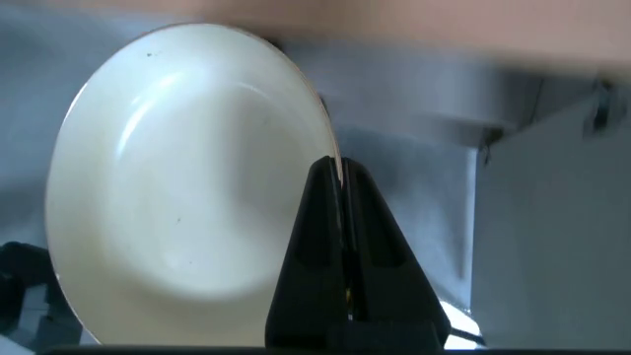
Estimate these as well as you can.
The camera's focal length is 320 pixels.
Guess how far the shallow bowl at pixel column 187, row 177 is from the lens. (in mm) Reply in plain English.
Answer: In camera coordinates, the shallow bowl at pixel column 187, row 177 has a depth of 164 mm.
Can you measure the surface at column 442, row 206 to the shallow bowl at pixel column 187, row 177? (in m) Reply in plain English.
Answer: Between the surface at column 442, row 206 and the shallow bowl at pixel column 187, row 177, the distance is 0.840 m.
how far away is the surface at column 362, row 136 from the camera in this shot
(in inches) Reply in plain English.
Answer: The z-distance from the camera to the surface at column 362, row 136 is 37.6 in.
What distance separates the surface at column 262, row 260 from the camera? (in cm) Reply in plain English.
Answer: The surface at column 262, row 260 is at a depth of 15.6 cm.
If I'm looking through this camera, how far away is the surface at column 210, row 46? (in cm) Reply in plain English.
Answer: The range from the camera to the surface at column 210, row 46 is 14.2 cm.
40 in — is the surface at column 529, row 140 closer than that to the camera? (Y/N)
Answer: Y.
